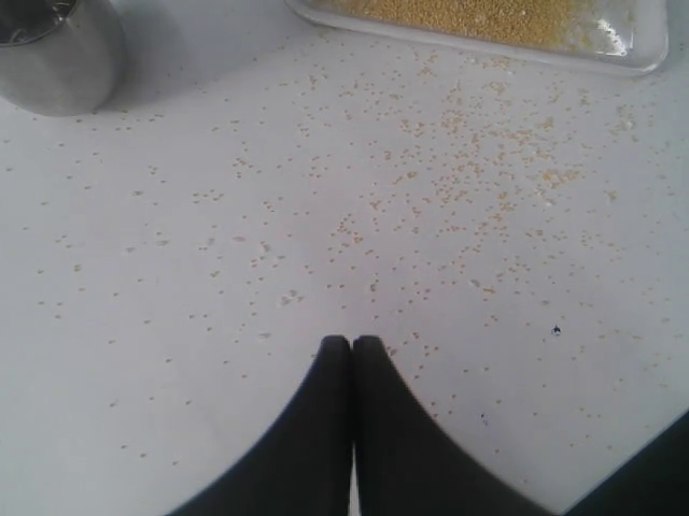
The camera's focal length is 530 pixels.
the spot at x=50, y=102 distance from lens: 274 mm.
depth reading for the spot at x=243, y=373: 274 mm.
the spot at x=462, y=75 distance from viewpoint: 344 mm.
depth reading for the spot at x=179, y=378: 270 mm.
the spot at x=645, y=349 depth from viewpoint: 300 mm.
